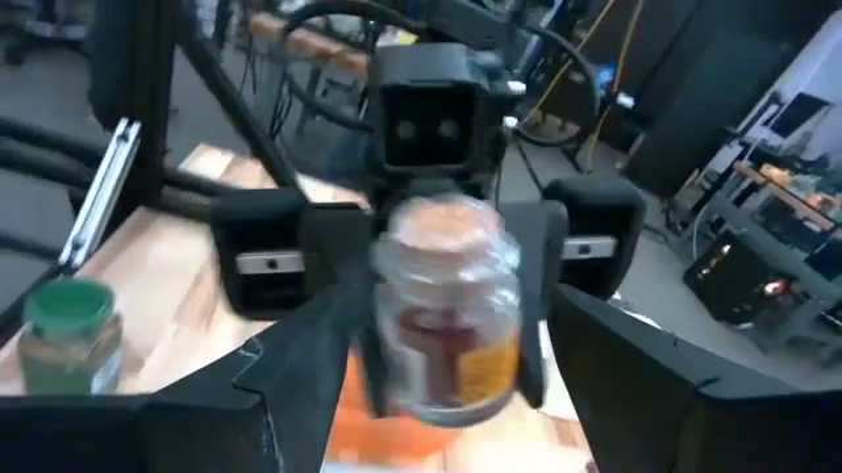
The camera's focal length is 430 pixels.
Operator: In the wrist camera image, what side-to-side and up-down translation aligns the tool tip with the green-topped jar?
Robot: You'd go 22.4 cm left and 9.6 cm down.
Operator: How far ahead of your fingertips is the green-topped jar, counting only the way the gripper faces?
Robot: 12.5 cm from the fingertips.
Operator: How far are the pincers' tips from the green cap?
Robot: That's about 27.7 cm.
